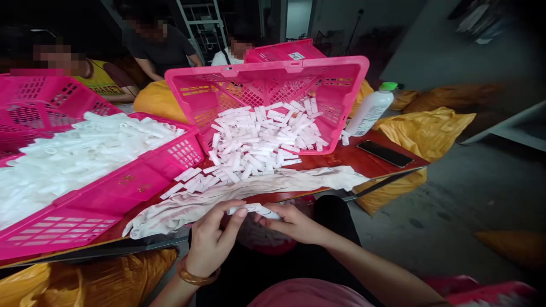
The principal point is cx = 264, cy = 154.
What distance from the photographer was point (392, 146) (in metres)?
0.503

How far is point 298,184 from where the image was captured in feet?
1.309

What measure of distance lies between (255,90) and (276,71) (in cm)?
10.1

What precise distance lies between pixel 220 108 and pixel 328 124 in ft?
1.390

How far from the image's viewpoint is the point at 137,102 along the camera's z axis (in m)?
0.645

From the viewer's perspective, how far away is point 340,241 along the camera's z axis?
0.232 metres

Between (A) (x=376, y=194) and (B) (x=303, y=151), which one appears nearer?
(B) (x=303, y=151)

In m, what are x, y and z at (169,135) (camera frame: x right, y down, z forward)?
(-0.281, -0.073, 0.395)

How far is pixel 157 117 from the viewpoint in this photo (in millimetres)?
474

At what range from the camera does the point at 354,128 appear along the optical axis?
1.821 ft

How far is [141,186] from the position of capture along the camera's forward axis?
15.96 inches

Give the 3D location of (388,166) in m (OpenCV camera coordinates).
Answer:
(0.421, 0.054, 0.455)

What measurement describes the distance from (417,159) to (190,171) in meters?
0.791

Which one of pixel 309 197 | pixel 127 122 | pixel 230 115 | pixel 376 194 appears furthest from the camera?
pixel 376 194

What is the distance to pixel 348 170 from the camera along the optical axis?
1.396 feet

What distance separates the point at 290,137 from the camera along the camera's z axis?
511 millimetres

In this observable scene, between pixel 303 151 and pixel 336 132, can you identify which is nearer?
pixel 336 132

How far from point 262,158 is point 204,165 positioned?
237 millimetres

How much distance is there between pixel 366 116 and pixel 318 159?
0.905 ft

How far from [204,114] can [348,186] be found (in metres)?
0.564

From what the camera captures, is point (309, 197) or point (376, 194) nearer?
point (309, 197)

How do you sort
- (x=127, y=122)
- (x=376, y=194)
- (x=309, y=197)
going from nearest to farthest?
(x=127, y=122) → (x=309, y=197) → (x=376, y=194)

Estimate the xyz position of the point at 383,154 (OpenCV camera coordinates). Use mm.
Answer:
(761, 2, 852)
